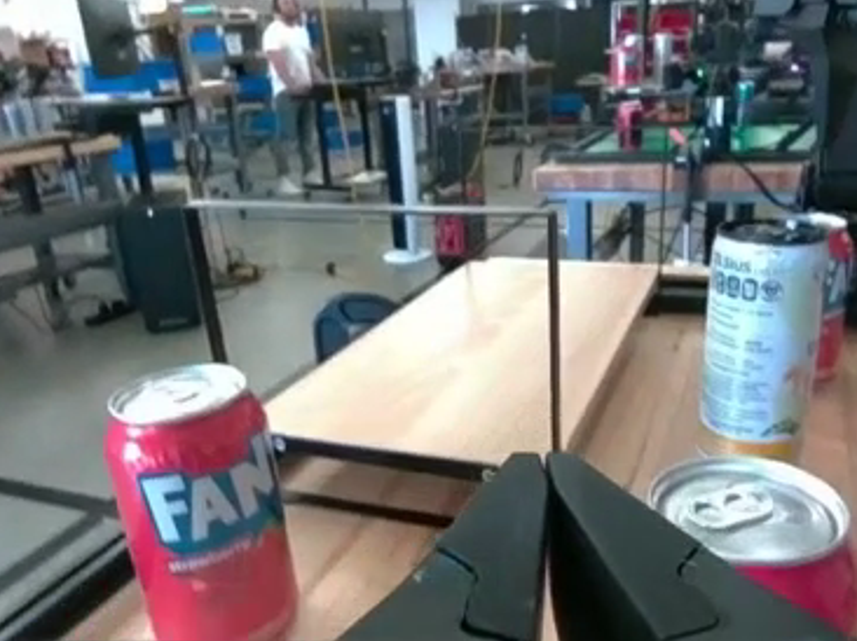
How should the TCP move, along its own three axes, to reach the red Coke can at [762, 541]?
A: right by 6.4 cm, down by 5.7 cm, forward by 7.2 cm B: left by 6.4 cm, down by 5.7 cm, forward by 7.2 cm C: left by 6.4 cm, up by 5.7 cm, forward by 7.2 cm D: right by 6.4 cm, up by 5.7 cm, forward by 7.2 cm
A
